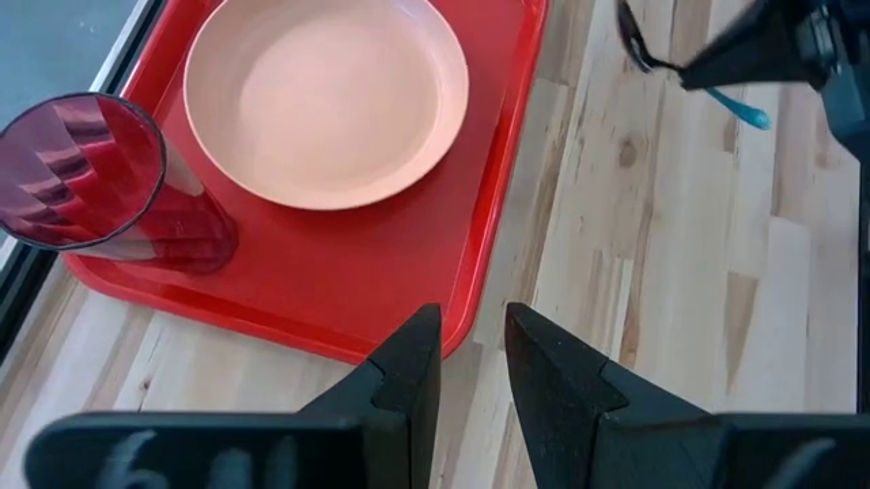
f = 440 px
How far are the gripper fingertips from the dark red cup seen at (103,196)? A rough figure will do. Around 29 centimeters
